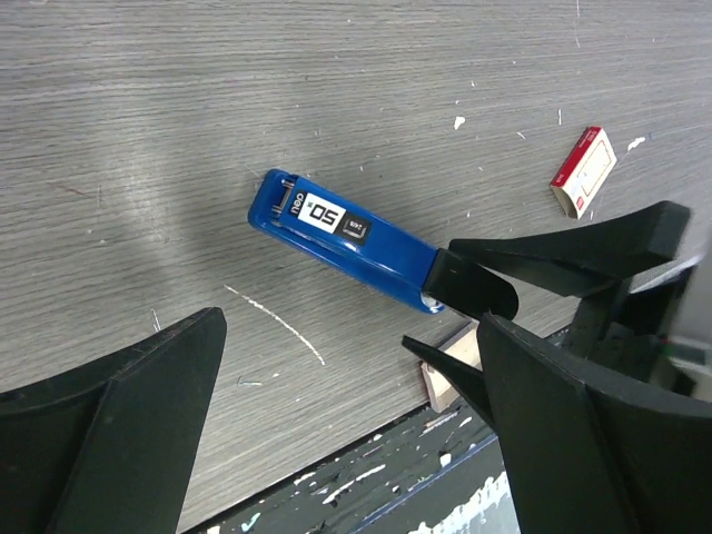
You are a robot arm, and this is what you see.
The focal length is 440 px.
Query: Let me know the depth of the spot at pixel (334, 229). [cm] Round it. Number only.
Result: 21
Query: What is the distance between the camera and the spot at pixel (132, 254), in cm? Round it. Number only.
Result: 20
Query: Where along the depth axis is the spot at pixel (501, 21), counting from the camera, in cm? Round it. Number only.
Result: 29
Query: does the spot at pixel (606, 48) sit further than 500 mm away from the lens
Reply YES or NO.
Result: NO
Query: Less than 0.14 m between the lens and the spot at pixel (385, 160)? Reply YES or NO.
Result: NO
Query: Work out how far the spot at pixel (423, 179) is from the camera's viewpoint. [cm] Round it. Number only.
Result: 28
